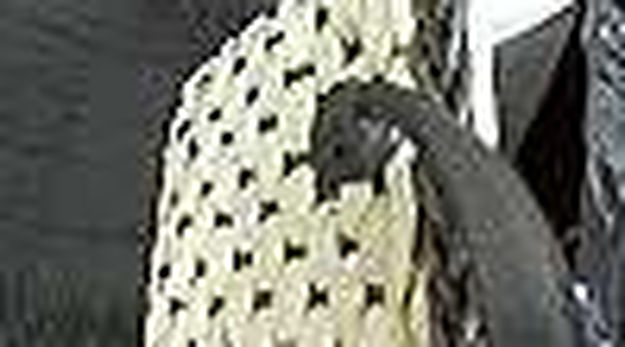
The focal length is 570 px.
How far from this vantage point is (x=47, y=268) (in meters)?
0.568

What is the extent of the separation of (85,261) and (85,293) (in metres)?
0.031

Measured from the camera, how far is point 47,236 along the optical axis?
570 mm

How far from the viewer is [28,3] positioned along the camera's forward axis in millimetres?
572

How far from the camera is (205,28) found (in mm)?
666

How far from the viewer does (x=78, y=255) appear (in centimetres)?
58.2

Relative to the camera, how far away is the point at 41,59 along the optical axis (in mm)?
579

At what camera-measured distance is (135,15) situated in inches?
24.59

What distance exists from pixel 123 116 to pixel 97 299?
190 mm

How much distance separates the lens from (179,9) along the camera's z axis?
650 mm

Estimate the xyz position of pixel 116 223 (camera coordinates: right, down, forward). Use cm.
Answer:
(-20.1, 5.2, 60.2)

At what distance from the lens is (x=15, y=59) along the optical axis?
0.567 metres

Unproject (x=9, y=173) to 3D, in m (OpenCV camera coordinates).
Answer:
(-0.285, 0.000, 0.558)

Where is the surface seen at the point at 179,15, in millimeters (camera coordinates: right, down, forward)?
(-147, -177, 650)
